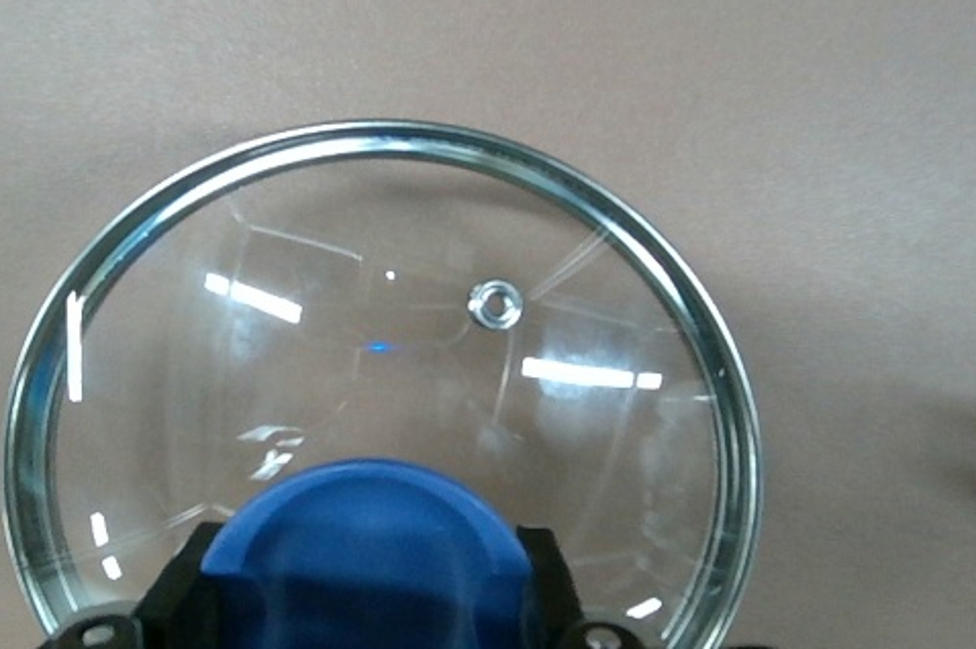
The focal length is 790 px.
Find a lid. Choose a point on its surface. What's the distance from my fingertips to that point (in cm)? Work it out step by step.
Where the fingertips would meet: pixel (373, 595), depth ~ 16.4 cm
Lid: pixel (427, 296), depth ~ 20.3 cm
Forward = object depth - fingertip depth = 20.3 - 16.4 = 3.9 cm
Right of the fingertips ~ 1.2 cm
Down from the fingertips ~ -6.2 cm
Distance = sqrt(forward**2 + right**2 + down**2) = sqrt(3.9**2 + 1.2**2 + (-6.2)**2) = 7.4 cm
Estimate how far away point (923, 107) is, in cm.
23.1
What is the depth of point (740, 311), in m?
0.238
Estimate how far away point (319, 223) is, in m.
0.199
